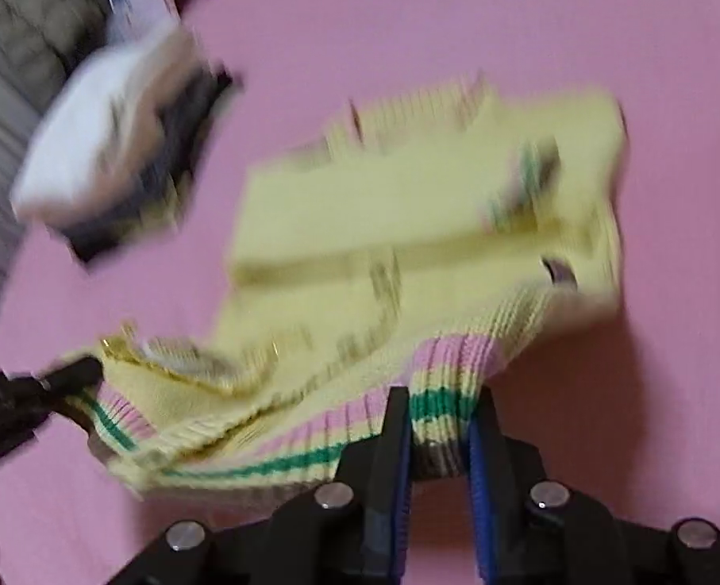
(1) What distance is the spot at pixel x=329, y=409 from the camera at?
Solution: 14.0 centimetres.
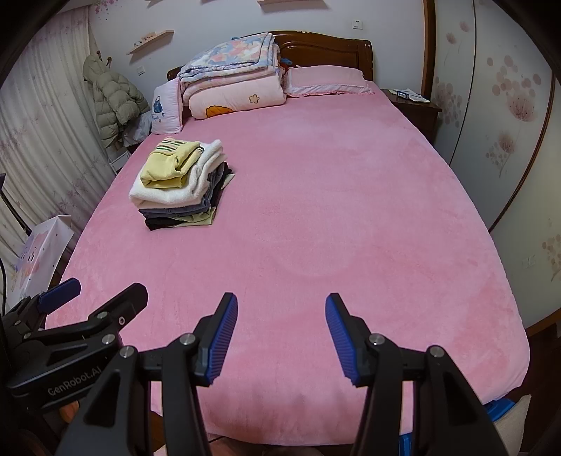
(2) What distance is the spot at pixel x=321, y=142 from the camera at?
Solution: 83.0 centimetres.
